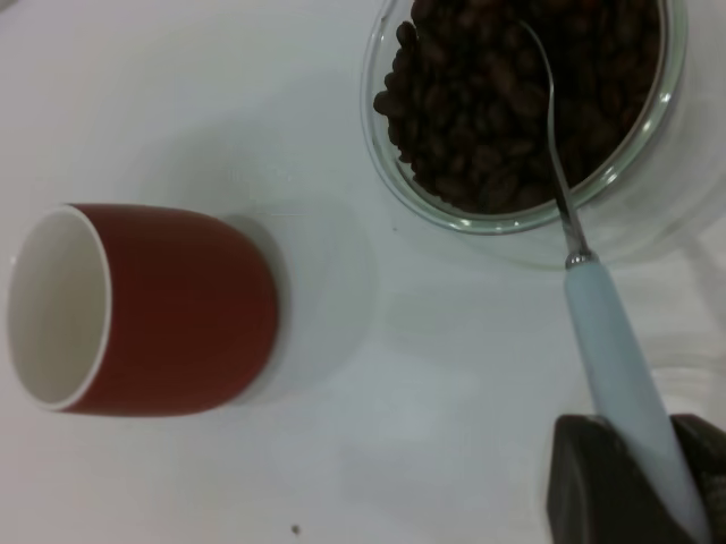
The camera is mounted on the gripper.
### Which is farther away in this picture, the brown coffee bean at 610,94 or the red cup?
red cup

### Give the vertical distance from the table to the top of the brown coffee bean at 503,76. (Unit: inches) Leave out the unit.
2.8

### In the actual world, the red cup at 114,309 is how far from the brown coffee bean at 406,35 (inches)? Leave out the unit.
5.4

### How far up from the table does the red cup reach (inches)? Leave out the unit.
3.5

